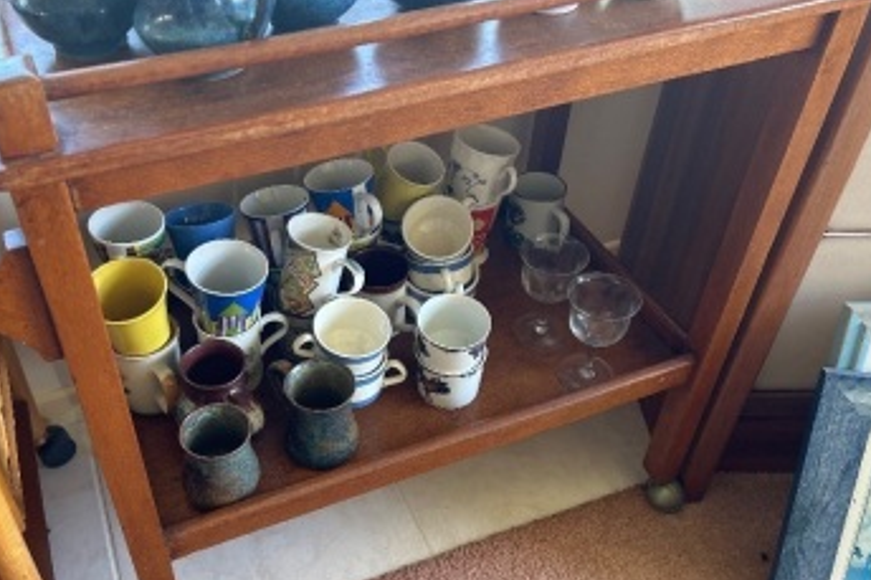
Q1. If I'm looking through this camera, how far away is the yellow mug located at (132, 305)?
[A] 5.27 m [B] 1.18 m [C] 1.94 m [D] 3.20 m
A1. [B] 1.18 m

